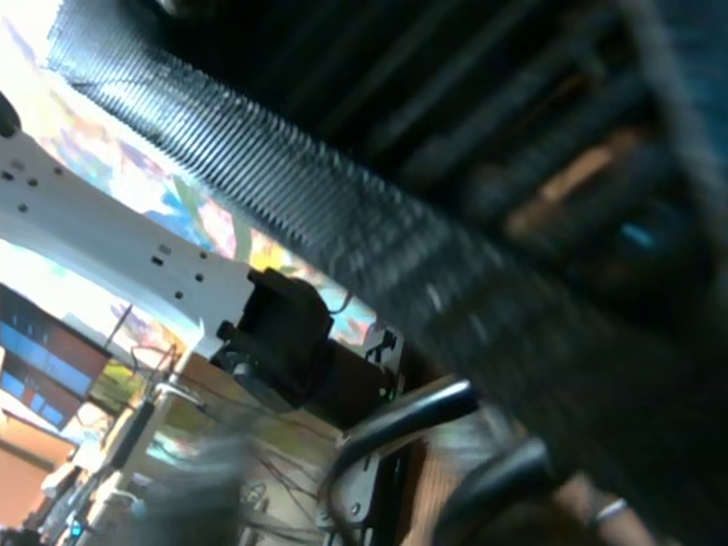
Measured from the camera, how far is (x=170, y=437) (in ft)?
4.719

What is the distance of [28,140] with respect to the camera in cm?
30.6

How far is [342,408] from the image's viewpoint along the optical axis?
1.299 feet

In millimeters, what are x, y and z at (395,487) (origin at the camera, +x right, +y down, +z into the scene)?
(22, 157, 361)

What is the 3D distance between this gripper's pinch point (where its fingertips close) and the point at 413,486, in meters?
0.295

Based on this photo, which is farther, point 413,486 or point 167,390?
point 167,390

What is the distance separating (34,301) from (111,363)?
331mm

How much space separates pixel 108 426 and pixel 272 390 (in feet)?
6.907

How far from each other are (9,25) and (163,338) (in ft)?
3.441

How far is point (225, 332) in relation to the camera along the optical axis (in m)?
0.340

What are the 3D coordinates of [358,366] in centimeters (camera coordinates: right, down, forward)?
(-0.5, 7.7, 40.9)

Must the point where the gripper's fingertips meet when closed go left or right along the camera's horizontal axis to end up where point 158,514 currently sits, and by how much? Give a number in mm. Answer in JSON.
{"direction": "left", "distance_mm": 19}

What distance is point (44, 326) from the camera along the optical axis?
1416 mm

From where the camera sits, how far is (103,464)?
1.482 m

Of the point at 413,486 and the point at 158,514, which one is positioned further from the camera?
the point at 413,486

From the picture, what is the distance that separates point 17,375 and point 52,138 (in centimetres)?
137.0

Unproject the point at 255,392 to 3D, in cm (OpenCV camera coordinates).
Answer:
(-8.1, 8.9, 36.5)

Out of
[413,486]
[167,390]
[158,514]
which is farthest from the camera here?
[167,390]

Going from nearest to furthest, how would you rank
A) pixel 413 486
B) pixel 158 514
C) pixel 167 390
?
pixel 158 514 < pixel 413 486 < pixel 167 390

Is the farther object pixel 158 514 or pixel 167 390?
pixel 167 390

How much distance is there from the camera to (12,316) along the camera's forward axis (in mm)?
1414

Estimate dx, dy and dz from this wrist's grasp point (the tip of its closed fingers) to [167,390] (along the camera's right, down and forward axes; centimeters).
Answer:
(-58.7, 32.0, 135.5)

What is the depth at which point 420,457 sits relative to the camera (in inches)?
14.68

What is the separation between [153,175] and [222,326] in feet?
2.964

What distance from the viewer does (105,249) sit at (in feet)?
1.015

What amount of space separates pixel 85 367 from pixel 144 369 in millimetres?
184
